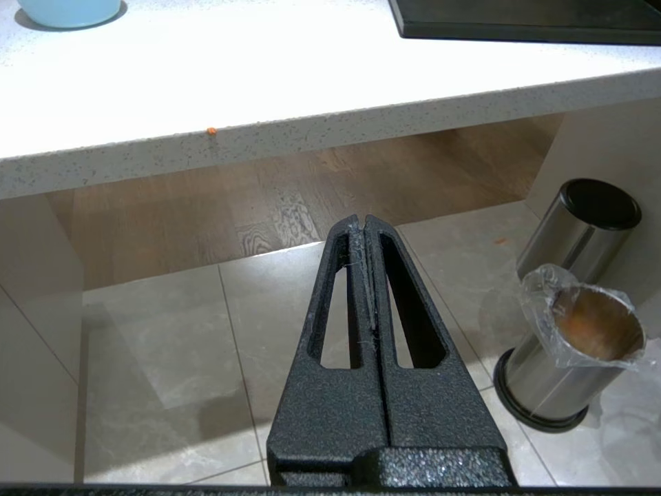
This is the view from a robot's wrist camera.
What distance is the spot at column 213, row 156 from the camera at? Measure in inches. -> 14.3
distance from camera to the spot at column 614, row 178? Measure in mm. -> 1252
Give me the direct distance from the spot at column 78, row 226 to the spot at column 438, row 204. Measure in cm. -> 122.4
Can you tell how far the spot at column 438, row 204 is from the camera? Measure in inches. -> 63.6
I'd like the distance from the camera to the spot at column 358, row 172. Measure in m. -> 1.712
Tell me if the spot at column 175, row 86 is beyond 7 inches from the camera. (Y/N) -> Y
